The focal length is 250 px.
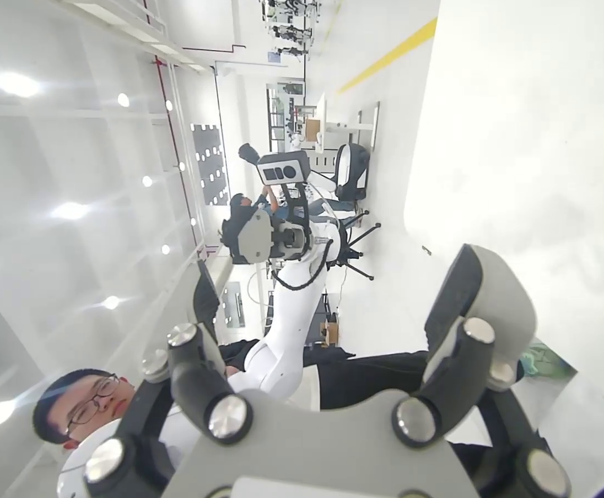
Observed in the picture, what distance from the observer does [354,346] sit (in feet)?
11.59

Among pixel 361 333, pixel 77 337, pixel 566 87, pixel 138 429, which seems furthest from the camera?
pixel 77 337

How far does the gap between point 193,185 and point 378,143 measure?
5.45m

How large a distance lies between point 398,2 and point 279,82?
470.9 centimetres

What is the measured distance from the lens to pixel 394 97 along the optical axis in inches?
81.75

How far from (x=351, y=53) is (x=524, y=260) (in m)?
4.19

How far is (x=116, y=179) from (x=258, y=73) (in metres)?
3.99

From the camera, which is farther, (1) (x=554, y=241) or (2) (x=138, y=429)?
(1) (x=554, y=241)

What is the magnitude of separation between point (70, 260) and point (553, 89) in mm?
5148

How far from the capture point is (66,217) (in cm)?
386.4

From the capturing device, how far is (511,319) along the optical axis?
6.9 centimetres

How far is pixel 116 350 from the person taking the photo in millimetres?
4556

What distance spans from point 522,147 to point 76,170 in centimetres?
531.1

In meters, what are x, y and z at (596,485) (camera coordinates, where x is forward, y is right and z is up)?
(0.425, 0.573, -0.460)

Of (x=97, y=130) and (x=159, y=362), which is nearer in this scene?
(x=159, y=362)

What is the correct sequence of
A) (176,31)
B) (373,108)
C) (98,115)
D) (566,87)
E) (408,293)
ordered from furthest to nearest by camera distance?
1. (176,31)
2. (98,115)
3. (373,108)
4. (408,293)
5. (566,87)

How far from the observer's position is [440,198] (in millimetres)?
409

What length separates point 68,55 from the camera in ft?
12.90

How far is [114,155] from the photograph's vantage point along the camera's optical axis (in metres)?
4.63

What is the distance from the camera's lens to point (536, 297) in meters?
0.24

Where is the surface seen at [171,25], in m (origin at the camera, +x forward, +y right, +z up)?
(5.616, -2.824, 4.949)

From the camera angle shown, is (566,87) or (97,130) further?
(97,130)

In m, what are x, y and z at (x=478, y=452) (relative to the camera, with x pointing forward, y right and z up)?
(0.757, 0.573, -0.658)
